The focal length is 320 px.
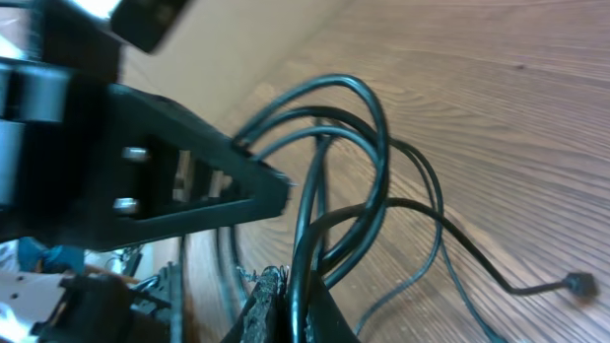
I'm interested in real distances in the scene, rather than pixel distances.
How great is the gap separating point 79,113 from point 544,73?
47.9 cm

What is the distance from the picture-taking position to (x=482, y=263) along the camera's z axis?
287 millimetres

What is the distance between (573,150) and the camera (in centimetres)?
31.7

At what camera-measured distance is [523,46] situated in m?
0.439

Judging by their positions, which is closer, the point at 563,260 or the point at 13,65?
the point at 13,65

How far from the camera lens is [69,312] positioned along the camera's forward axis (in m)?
0.325

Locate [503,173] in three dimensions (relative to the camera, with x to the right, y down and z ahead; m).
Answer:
(0.211, 0.003, 0.342)

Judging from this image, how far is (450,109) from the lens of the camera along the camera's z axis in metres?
0.441

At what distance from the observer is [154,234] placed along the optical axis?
0.124 metres

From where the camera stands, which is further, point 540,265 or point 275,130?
point 275,130

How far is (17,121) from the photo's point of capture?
10.0 centimetres

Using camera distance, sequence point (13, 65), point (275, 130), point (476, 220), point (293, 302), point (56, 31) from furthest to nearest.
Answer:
point (275, 130)
point (476, 220)
point (56, 31)
point (13, 65)
point (293, 302)

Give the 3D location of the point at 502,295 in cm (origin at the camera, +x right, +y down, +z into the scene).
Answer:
(16.8, 10.6, 27.4)

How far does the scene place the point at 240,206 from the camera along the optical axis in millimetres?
130

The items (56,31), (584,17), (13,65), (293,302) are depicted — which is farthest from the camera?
(584,17)

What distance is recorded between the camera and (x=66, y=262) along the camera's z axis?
360mm

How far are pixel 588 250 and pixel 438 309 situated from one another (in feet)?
0.424

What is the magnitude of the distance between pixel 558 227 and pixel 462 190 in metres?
0.092

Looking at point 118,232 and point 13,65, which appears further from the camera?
point 118,232

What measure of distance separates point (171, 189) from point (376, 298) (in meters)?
0.272

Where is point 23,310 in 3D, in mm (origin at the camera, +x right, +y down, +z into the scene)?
(-276, 137, 308)

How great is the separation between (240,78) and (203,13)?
18.7 cm

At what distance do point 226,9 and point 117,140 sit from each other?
0.806m
